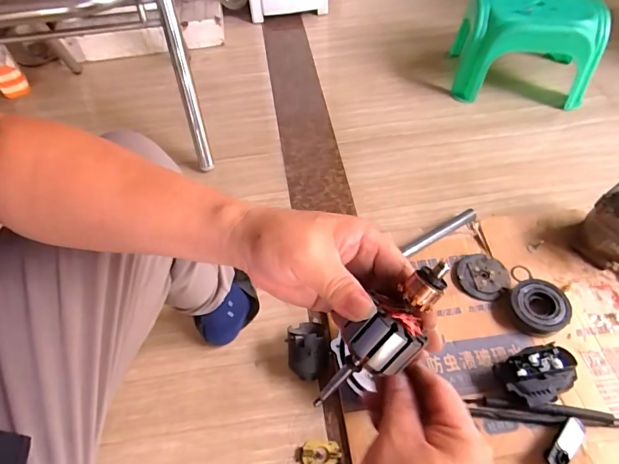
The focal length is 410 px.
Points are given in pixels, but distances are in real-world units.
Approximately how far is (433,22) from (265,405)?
5.259 feet

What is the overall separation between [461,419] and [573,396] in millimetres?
596

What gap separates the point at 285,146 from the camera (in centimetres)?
113.2

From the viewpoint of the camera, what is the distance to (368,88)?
1.29 metres

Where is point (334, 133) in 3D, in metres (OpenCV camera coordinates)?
(0.071, -0.279, 1.173)

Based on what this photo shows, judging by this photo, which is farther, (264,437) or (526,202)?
(526,202)

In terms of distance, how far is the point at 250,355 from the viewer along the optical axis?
2.568 feet

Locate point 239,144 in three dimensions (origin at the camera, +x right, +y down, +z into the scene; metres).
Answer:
(-0.196, -0.245, 1.151)

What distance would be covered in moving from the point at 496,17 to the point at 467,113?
0.27m

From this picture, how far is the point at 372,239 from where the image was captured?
280 mm

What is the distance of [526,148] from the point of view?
1.13m

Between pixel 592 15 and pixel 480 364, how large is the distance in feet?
3.38

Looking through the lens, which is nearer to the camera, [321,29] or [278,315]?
[278,315]

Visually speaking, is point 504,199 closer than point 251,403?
No

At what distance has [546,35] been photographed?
1.10m

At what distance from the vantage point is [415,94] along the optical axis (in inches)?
50.61

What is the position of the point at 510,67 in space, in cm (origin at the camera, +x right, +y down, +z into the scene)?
(64.8, -53.0, 133.1)

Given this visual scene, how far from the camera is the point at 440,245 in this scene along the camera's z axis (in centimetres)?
90.3

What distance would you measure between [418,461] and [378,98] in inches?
46.05

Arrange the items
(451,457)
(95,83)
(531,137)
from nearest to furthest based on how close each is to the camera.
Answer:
1. (451,457)
2. (531,137)
3. (95,83)

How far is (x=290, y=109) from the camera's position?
1.25 m

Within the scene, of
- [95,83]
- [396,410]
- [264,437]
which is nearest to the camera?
[396,410]

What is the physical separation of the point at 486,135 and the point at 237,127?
0.70 m
